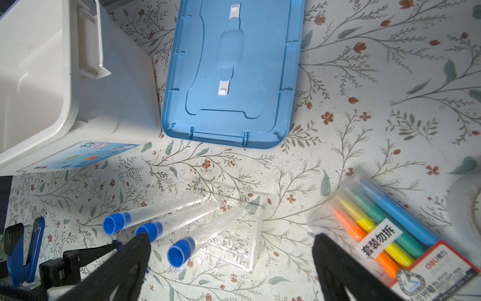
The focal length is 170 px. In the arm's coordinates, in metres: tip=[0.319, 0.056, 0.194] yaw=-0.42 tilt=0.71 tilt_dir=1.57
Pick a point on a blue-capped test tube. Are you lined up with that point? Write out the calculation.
Blue-capped test tube: at (164, 226)
Spot straight below the gripper: (269, 200)
Error right in the image ~ -0.079 m
Error up in the image ~ -0.008 m
Image right, in the arm's axes = (cos(yaw), sin(yaw)) = (cos(-0.42), sin(-0.42)) = (0.913, -0.408)
Image up, in the arm's axes = (-sin(yaw), cos(yaw)) = (0.408, 0.913)
Move = error right * image right + error up * image up = -0.079 * (0.913, -0.408) + (-0.008) * (0.408, 0.913) = (-0.075, 0.025) m
Goal = tip + move = (0.319, 0.056) + (-0.075, 0.025) = (0.244, 0.081) m
Length of the move = sqrt((-0.075)**2 + 0.025**2) = 0.079 m
Lined up (within 0.02 m)? 0.079 >= 0.02, so no
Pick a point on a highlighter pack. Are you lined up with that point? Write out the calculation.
Highlighter pack: at (389, 241)
Spot straight below the gripper: (269, 200)
Error right in the image ~ 0.139 m
Error up in the image ~ -0.037 m
Image right, in the arm's axes = (cos(yaw), sin(yaw)) = (cos(-0.42), sin(-0.42)) = (0.913, -0.408)
Image up, in the arm's axes = (-sin(yaw), cos(yaw)) = (0.408, 0.913)
Move = error right * image right + error up * image up = 0.139 * (0.913, -0.408) + (-0.037) * (0.408, 0.913) = (0.112, -0.090) m
Goal = tip + move = (0.319, 0.056) + (0.112, -0.090) = (0.431, -0.034) m
Length of the move = sqrt(0.112**2 + (-0.090)**2) = 0.144 m
Lined up (within 0.02 m)? 0.144 >= 0.02, so no
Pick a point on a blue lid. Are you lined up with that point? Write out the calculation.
Blue lid: at (244, 50)
Spot straight below the gripper: (269, 200)
Error right in the image ~ -0.029 m
Error up in the image ~ 0.242 m
Image right, in the arm's axes = (cos(yaw), sin(yaw)) = (cos(-0.42), sin(-0.42)) = (0.913, -0.408)
Image up, in the arm's axes = (-sin(yaw), cos(yaw)) = (0.408, 0.913)
Move = error right * image right + error up * image up = -0.029 * (0.913, -0.408) + 0.242 * (0.408, 0.913) = (0.072, 0.233) m
Goal = tip + move = (0.319, 0.056) + (0.072, 0.233) = (0.391, 0.289) m
Length of the move = sqrt(0.072**2 + 0.233**2) = 0.244 m
Lined up (within 0.02 m)? 0.244 >= 0.02, so no
